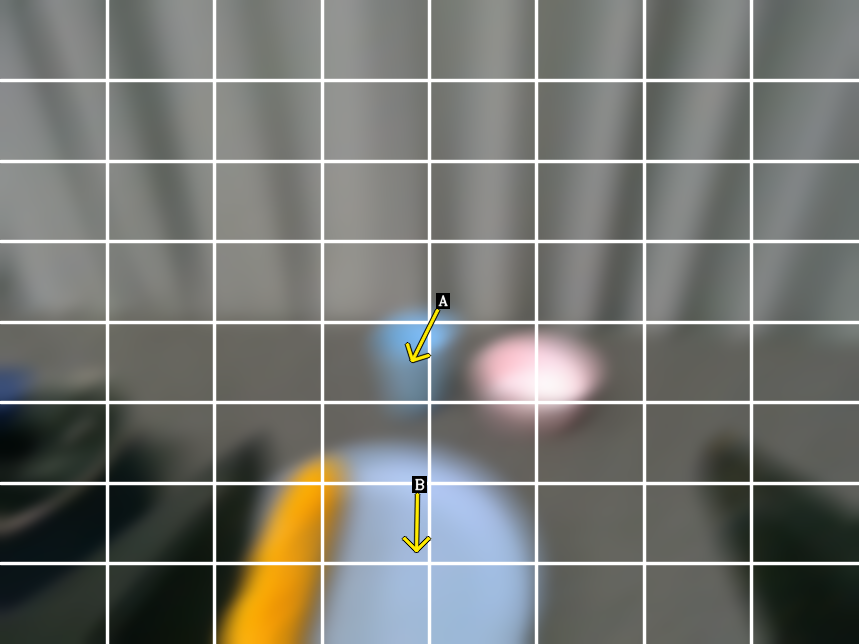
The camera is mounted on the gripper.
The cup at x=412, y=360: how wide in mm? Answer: 66
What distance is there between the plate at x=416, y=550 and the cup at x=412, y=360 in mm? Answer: 167
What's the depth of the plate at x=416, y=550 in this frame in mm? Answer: 397
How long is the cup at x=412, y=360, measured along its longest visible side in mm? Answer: 105
